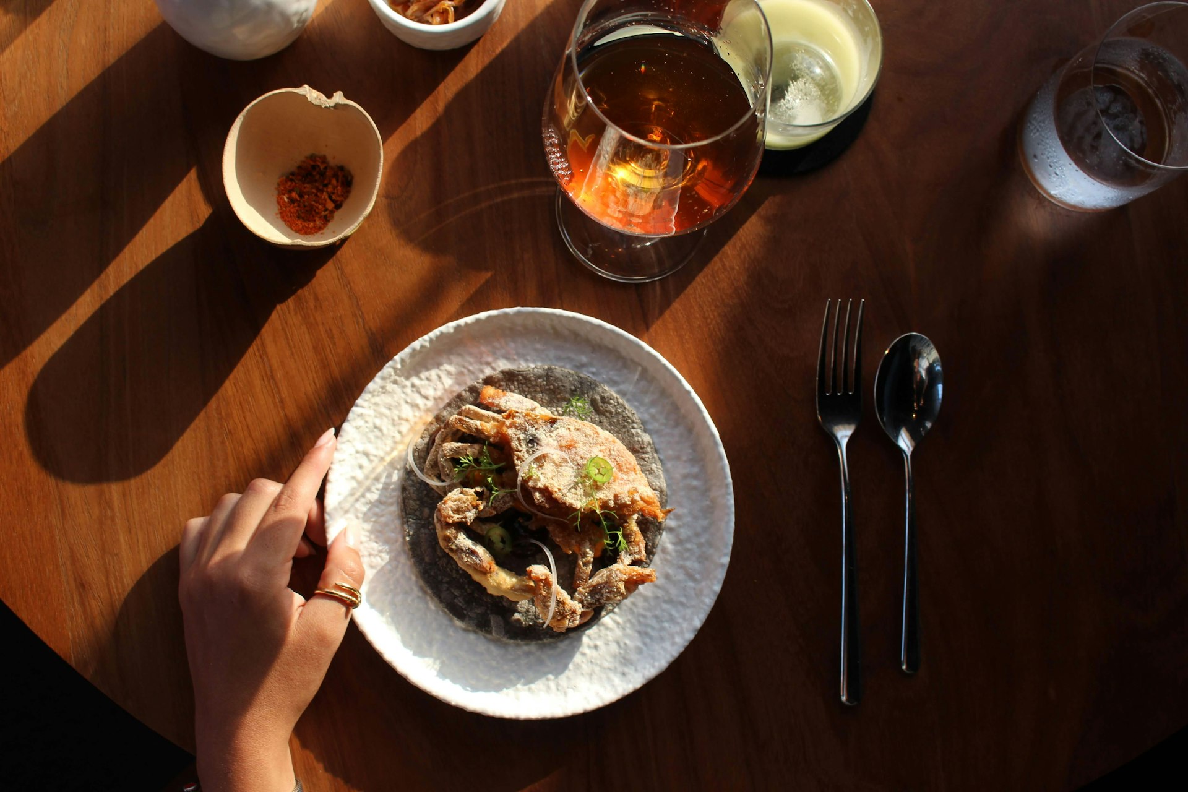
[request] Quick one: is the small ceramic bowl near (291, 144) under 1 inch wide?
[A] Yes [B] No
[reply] B
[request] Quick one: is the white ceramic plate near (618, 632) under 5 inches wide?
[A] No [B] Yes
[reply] A
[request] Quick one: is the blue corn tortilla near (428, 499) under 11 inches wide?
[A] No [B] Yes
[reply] B
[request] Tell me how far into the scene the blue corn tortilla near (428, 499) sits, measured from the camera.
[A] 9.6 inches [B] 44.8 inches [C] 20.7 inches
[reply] C
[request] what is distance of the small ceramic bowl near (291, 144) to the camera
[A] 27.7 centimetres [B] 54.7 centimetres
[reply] B
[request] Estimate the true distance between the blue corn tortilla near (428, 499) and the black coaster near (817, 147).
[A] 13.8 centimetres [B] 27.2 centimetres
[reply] B
